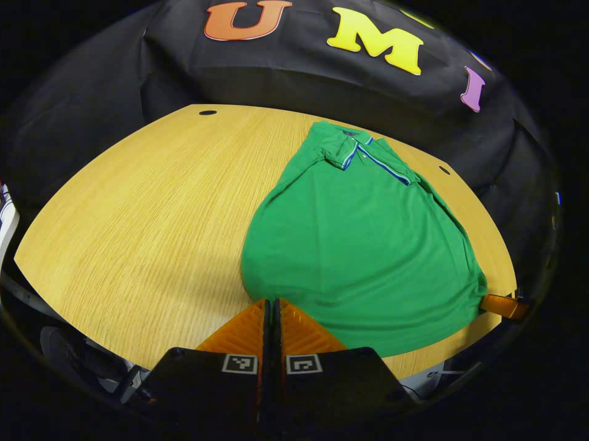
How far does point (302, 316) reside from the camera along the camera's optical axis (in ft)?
0.383

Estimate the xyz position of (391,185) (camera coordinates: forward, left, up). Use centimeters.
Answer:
(32.0, -17.7, 7.1)

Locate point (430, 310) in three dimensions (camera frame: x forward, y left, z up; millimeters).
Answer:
(165, -162, -115)

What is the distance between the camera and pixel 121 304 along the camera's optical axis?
4.36 inches

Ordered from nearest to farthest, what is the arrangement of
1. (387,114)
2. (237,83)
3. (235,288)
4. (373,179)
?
1. (235,288)
2. (373,179)
3. (237,83)
4. (387,114)

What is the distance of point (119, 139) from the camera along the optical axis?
1.411 feet

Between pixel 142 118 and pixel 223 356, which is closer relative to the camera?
pixel 223 356

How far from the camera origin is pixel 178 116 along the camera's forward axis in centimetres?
41.8

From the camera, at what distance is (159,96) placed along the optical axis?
45.8 cm

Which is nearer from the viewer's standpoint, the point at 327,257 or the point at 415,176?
the point at 327,257

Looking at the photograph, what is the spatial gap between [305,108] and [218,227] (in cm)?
57.6

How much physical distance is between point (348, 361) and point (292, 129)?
48.5 cm

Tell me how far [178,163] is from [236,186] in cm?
11.8

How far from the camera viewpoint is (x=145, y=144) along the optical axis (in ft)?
0.946

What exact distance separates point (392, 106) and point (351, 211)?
56.8 centimetres

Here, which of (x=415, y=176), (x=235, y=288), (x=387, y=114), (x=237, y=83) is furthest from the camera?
(x=387, y=114)

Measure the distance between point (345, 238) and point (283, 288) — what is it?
0.096 m

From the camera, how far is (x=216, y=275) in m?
0.161

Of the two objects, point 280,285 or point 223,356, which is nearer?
point 223,356

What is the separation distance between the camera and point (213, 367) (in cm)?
5.5

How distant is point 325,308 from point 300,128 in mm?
453

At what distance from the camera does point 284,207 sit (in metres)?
0.232

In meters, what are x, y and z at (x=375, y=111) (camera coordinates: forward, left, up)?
(0.536, -0.289, 0.421)
